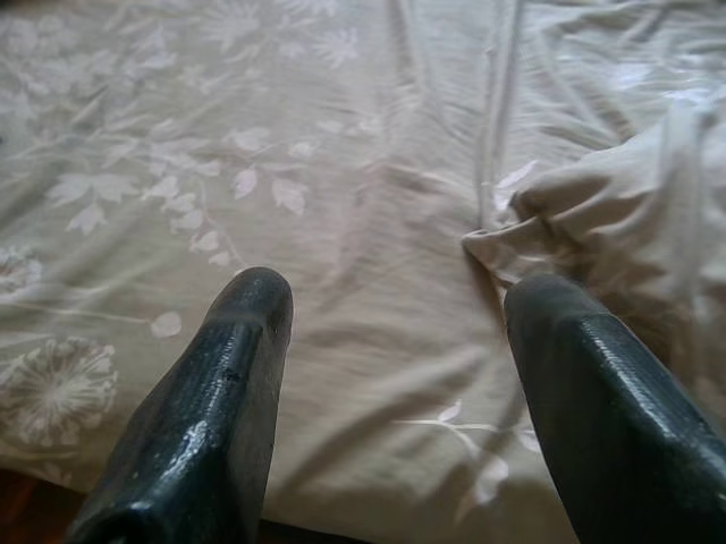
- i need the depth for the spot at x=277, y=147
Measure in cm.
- about 44.0 cm
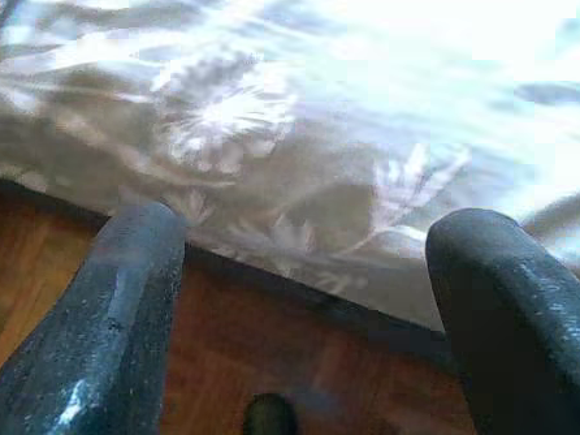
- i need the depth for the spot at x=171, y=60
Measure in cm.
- about 31.3 cm
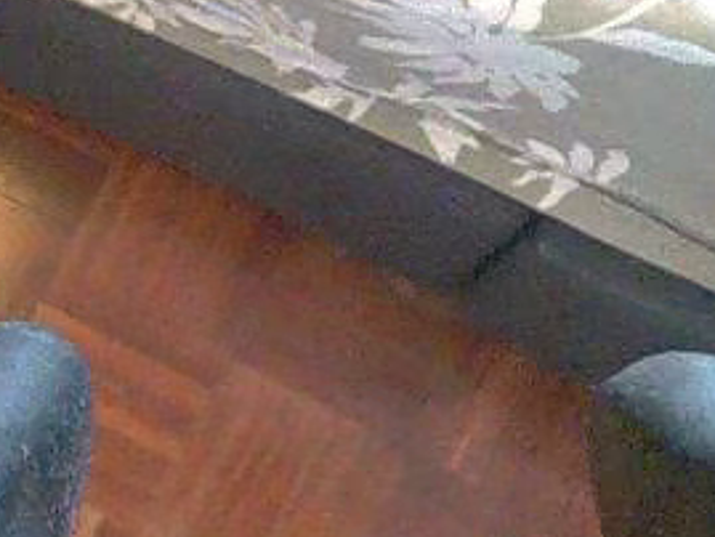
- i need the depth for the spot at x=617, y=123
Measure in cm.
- about 33.6 cm
